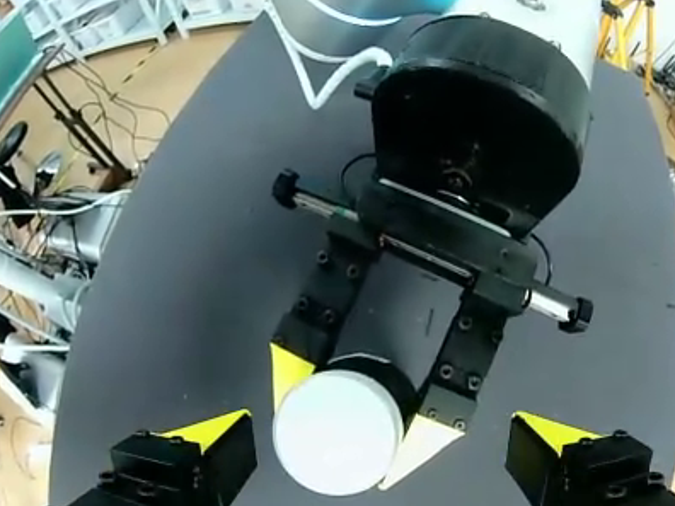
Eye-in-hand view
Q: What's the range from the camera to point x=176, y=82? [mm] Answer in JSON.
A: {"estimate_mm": 1753}
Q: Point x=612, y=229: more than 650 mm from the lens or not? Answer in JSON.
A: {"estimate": false}
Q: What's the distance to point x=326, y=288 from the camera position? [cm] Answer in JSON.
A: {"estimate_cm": 14.4}
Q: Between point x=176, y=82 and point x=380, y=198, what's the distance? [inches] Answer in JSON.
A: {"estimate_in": 83.0}
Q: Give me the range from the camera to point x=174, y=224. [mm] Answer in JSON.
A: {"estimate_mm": 386}
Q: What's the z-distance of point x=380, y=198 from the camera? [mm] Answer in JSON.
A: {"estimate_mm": 142}
